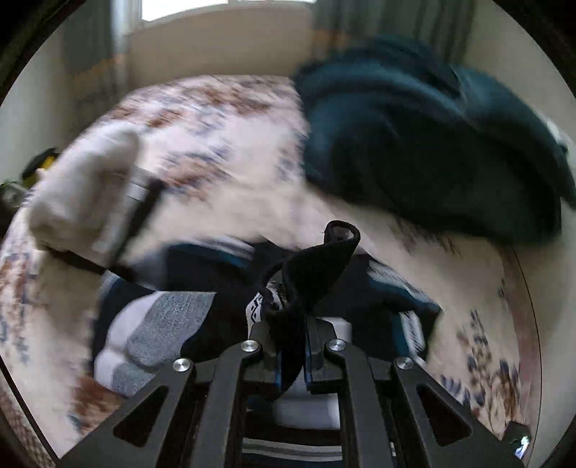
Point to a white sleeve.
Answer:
(79, 194)

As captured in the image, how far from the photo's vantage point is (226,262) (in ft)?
0.93

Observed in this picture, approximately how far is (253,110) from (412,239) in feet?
1.94

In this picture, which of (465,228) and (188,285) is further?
(465,228)

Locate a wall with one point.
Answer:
(223, 47)

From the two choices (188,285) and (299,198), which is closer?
(188,285)

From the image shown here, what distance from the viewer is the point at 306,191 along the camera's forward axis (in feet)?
1.31

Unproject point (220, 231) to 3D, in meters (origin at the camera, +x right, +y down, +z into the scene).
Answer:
(-0.110, -0.020, 0.336)

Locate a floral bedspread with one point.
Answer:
(216, 144)

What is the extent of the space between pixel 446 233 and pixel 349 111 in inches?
13.19

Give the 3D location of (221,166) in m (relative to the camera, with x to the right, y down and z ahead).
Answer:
(-0.142, -0.162, 0.423)

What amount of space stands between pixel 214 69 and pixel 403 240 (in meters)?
1.55

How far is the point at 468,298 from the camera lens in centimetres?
30.8

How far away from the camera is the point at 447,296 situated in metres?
0.31

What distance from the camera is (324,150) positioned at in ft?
1.23

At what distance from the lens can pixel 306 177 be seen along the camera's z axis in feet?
1.38

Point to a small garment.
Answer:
[162,310]

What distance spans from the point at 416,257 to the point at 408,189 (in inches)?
5.01

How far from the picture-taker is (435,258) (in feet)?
1.16

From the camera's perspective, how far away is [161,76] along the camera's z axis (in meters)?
1.05
